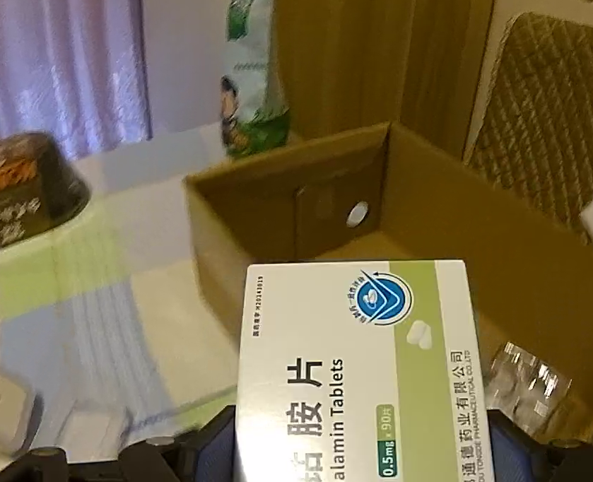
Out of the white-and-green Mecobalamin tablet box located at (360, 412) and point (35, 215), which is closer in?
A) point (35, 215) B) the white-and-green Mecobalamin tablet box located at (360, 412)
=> B
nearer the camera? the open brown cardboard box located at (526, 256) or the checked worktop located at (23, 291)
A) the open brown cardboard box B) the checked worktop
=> A
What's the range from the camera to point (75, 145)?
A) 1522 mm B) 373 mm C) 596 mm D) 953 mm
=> A
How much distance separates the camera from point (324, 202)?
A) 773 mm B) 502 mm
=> B
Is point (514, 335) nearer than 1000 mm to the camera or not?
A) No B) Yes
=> B
